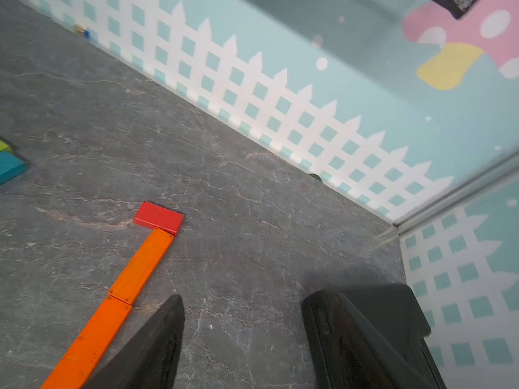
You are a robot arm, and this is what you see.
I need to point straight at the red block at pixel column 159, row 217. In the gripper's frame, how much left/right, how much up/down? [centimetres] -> Left: 14.8cm and down: 9.1cm
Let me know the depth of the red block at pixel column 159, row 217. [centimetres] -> 32.0cm
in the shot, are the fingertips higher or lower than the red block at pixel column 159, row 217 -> Lower
